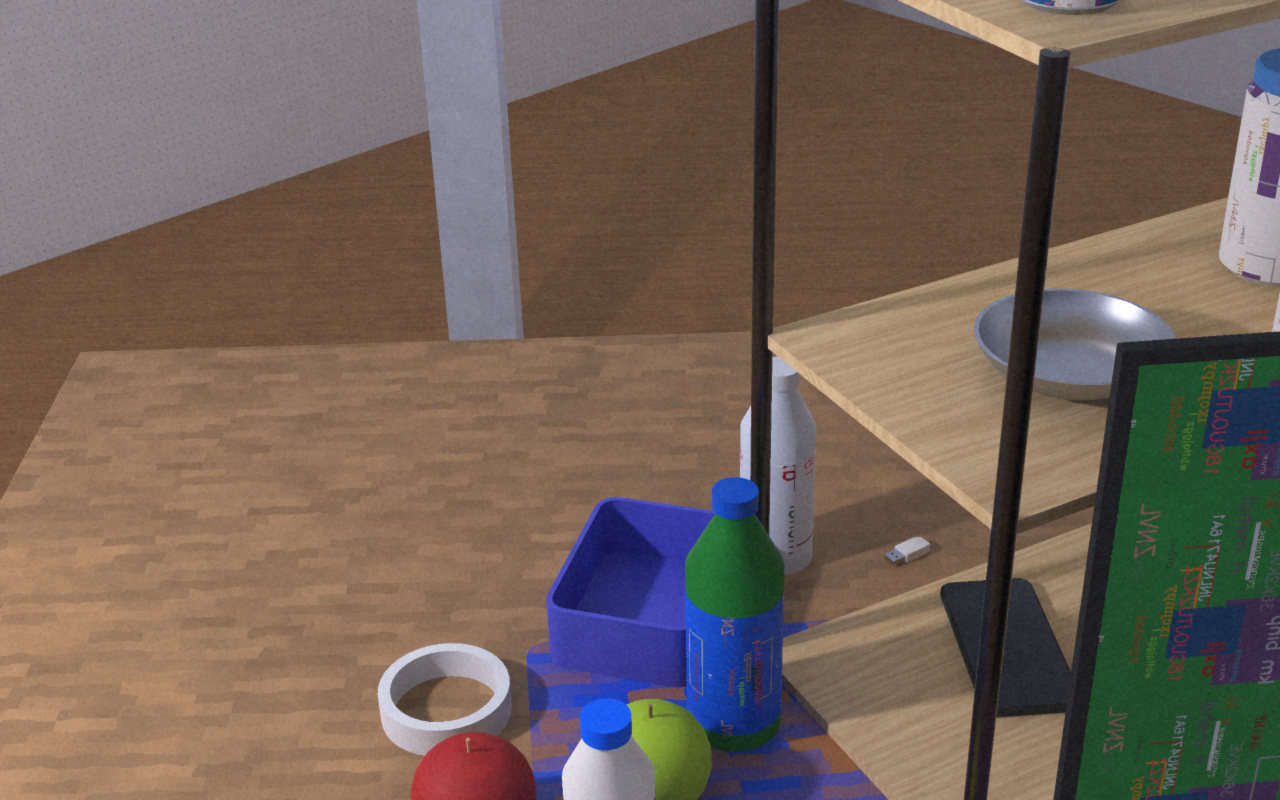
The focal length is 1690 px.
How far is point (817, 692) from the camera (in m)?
1.201
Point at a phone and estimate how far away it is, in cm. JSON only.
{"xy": [1025, 648], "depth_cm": 122.4}
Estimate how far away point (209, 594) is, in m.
1.332
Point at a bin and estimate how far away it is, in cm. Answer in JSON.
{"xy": [629, 584], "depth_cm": 132.4}
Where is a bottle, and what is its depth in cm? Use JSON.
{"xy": [735, 623], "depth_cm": 110.6}
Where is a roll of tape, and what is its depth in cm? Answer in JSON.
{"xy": [437, 667], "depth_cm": 123.5}
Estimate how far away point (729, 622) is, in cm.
110.6
